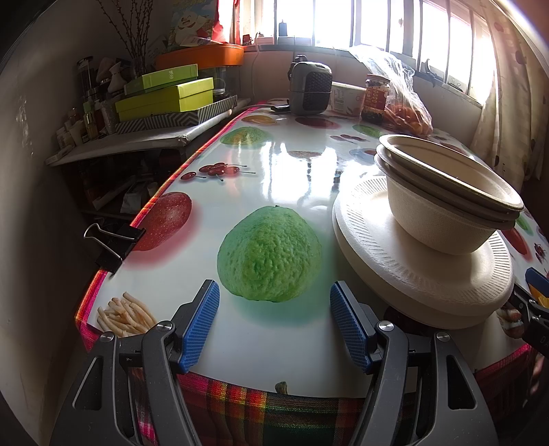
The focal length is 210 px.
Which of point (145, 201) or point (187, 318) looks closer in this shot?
point (187, 318)

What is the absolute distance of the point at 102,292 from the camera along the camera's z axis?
0.116 meters

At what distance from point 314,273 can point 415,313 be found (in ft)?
0.231

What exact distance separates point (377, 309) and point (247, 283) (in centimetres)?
8.5

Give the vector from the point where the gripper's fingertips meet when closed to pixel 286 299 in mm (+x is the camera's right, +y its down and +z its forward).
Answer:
(8, 7, -8)

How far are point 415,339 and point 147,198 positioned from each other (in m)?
0.728

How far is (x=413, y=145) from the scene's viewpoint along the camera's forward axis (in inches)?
6.02

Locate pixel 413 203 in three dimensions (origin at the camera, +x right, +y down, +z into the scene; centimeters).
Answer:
(8.4, -1.6, 10.6)

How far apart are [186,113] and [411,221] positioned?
0.469 m

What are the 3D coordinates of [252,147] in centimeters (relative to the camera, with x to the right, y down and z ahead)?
(-3.0, -11.8, 28.2)

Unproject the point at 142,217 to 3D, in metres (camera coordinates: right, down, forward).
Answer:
(-0.127, -0.012, 0.177)

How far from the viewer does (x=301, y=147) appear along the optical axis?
0.935ft

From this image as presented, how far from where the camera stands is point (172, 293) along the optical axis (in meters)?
0.122

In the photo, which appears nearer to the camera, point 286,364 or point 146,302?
point 286,364

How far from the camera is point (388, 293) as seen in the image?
0.319 ft

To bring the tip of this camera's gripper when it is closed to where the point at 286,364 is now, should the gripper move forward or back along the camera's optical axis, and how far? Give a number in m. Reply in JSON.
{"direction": "back", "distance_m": 0.037}

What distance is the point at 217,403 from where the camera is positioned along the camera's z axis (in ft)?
0.255

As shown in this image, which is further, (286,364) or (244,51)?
(244,51)

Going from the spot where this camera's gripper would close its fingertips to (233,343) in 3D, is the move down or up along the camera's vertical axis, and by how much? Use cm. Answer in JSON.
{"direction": "down", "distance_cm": 2.7}

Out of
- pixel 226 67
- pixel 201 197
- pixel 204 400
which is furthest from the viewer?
pixel 226 67

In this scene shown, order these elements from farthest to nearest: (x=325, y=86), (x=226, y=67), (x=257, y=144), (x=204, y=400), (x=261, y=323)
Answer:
(x=226, y=67)
(x=325, y=86)
(x=257, y=144)
(x=261, y=323)
(x=204, y=400)

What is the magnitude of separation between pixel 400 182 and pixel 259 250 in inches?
4.08

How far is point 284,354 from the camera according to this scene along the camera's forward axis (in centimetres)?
9.8

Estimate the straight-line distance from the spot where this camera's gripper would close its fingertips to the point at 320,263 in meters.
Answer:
0.037

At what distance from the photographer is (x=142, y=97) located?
1.231ft

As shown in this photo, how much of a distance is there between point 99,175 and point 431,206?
97.0 cm

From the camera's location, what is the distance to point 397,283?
0.094 meters
